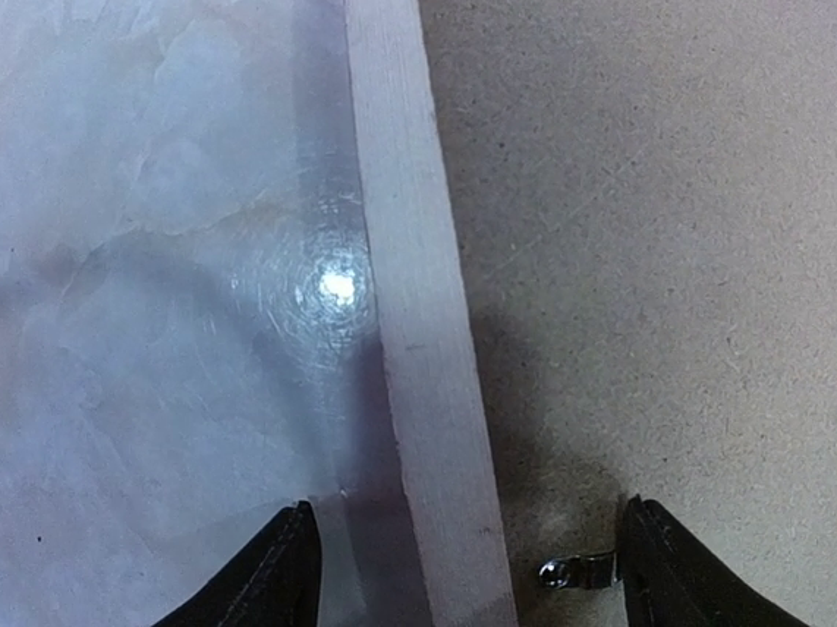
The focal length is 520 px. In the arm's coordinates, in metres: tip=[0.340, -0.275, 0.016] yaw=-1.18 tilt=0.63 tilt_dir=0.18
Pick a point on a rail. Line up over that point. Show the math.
Rail: at (418, 292)
Spot straight below the gripper: (467, 532)
Error right in the picture ≈ -0.009 m
Error up in the picture ≈ 0.046 m
Picture right, in the arm's axes = (cos(yaw), sin(yaw)) = (cos(-1.18), sin(-1.18)) = (0.381, -0.925)
Picture up, in the arm's axes = (-sin(yaw), cos(yaw)) = (0.925, 0.381)
Move = error right × picture right + error up × picture up = -0.009 × (0.381, -0.925) + 0.046 × (0.925, 0.381) = (0.039, 0.026) m
Target = tip + move = (0.340, -0.275) + (0.039, 0.026) = (0.379, -0.249) m
Distance to move = √(0.039² + 0.026²) = 0.047 m
Lined up to begin with (within 0.02 m)? 0.047 ≥ 0.02, so no
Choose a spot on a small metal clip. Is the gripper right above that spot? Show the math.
Small metal clip: at (578, 569)
Spot straight below the gripper: (467, 532)
Error right in the picture ≈ 0.024 m
Error up in the picture ≈ -0.011 m
Picture right, in the arm's axes = (cos(yaw), sin(yaw)) = (cos(-1.18), sin(-1.18)) = (0.381, -0.925)
Picture up, in the arm's axes = (-sin(yaw), cos(yaw)) = (0.925, 0.381)
Move = error right × picture right + error up × picture up = 0.024 × (0.381, -0.925) + (-0.011) × (0.925, 0.381) = (-0.001, -0.026) m
Target = tip + move = (0.340, -0.275) + (-0.001, -0.026) = (0.339, -0.301) m
Distance to move = √((-0.001)² + (-0.026)²) = 0.026 m
Lined up (within 0.02 m)? 0.026 ≥ 0.02, so no
